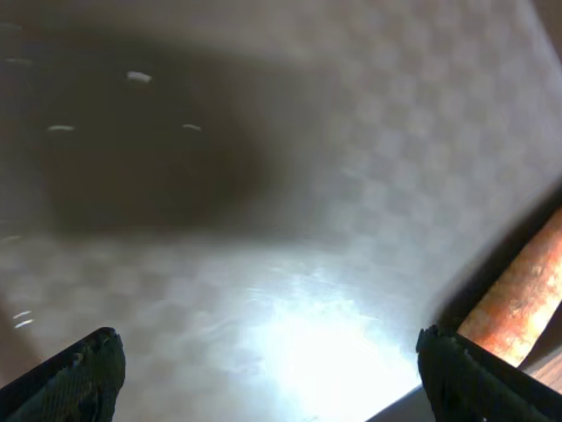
Advance the TCP 7 centimetres along its approach direction: would it remain short of the carrot?
A: No B: Yes
A
sideways move needed to align with the carrot?
A: right: 10.0 centimetres B: left: 10.0 centimetres
A
